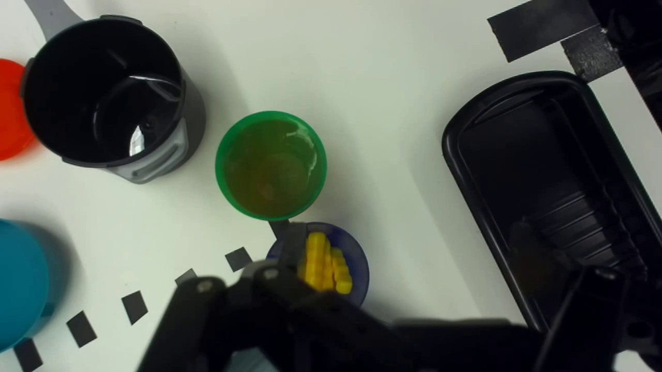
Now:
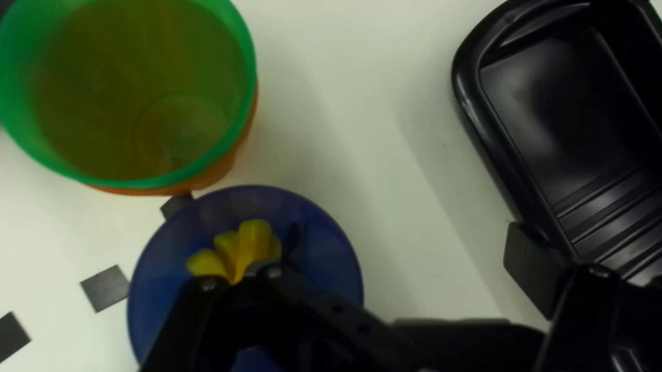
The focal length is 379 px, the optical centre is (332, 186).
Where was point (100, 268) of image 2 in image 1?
[235, 248]
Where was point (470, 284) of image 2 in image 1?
[448, 270]
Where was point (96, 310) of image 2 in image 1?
[233, 271]
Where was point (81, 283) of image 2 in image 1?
[226, 255]
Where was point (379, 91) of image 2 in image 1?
[397, 147]
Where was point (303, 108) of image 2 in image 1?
[349, 158]
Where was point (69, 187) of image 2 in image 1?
[218, 203]
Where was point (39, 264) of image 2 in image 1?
[204, 245]
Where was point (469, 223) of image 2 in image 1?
[450, 232]
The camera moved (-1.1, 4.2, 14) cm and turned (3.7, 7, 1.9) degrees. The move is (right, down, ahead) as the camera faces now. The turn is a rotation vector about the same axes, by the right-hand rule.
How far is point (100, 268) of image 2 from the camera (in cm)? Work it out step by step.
Same point in image 1: (235, 248)
Lens distortion: small
Corrected for the turn = (235, 248) rotated by (-3.7, -7, -1.9) degrees = (185, 281)
Parallax in x = 185 - 100 = 85 px
Pixels from centre = 185 - 332 = -147 px
Depth = (focal length × move right - pixels from centre × move ahead) / parallax = (379 × (-1.1) - (-147) × 14) / 85 = (-416.9 - (-2058)) / 85 = 1641.1 / 85 = 19.3 cm
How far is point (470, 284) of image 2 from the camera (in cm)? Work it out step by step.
Same point in image 1: (448, 270)
Lens distortion: small
Corrected for the turn = (448, 270) rotated by (-3.7, -7, -1.9) degrees = (403, 290)
Parallax in x = 403 - 470 = -67 px
Pixels from centre = 403 - 332 = 71 px
Depth = (focal length × move right - pixels from centre × move ahead) / parallax = (379 × (-1.1) - 71 × 14) / (-67) = (-416.9 - 994) / (-67) = -1410.9 / (-67) = 21.1 cm
